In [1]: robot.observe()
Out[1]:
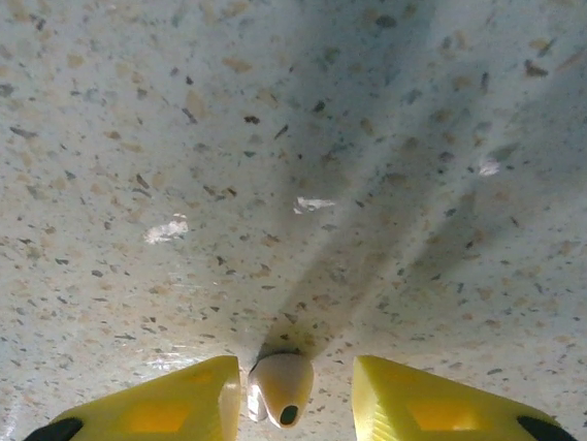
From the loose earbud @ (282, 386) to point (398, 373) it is 0.026 m.
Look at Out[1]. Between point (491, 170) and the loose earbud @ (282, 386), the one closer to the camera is point (491, 170).
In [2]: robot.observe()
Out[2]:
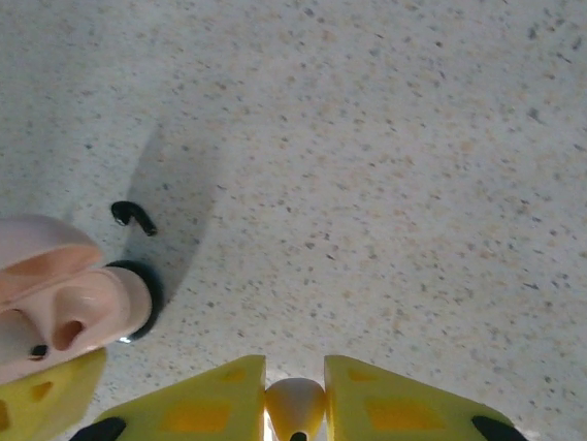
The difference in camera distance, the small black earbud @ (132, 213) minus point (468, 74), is 0.076 m.
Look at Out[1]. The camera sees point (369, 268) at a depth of 0.079 m.
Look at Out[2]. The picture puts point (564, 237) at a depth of 0.157 m.
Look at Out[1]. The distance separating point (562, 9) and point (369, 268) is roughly 0.049 m.
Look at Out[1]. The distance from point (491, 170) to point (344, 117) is 0.025 m.
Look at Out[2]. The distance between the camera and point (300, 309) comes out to 0.205 m.
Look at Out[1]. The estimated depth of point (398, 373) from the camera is 0.079 m.
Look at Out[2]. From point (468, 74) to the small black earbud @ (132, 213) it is 0.196 m.
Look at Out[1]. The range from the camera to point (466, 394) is 0.070 m.
